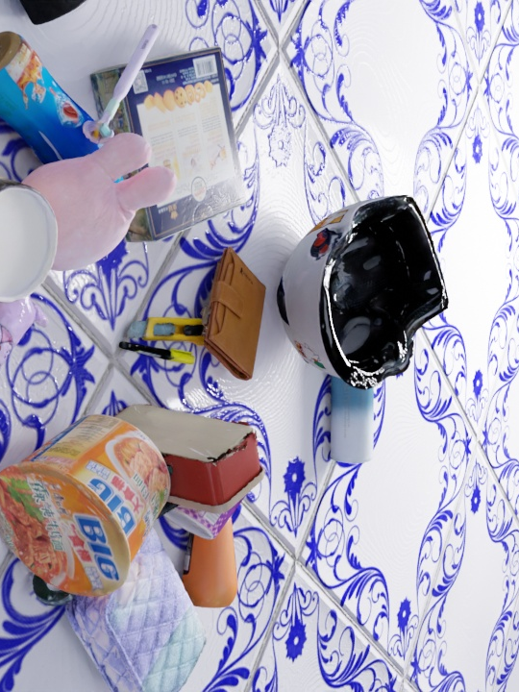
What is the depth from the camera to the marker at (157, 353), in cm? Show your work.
Edges: (119, 345), (195, 359)
Physical size across the line of sight ≈ 8.7 cm
Apparent size = √((195 - 119)² + (359 - 345)²) = 77 px
Focal length ≈ 880 px
Distance = focal length × physical size / apparent size = 880 × 8.7 / 77 = 99.4 cm
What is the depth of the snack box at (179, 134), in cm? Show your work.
Edges: (151, 59), (184, 230)
Physical size across the line of sight ≈ 19.1 cm
Apparent size = √((184 - 151)² + (230 - 59)²) = 174 px
Distance = focal length × physical size / apparent size = 880 × 19.1 / 174 = 96.6 cm
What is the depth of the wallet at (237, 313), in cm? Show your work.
Edges: (227, 247), (248, 380)
Physical size across the line of sight ≈ 16.2 cm
Apparent size = √((248 - 227)² + (380 - 247)²) = 135 px
Distance = focal length × physical size / apparent size = 880 × 16.2 / 135 = 105.6 cm
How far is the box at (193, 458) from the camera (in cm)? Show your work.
Edges: (116, 415), (257, 444)
Physical size across the line of sight ≈ 14.7 cm
Apparent size = √((257 - 116)² + (444 - 415)²) = 144 px
Distance = focal length × physical size / apparent size = 880 × 14.7 / 144 = 89.8 cm
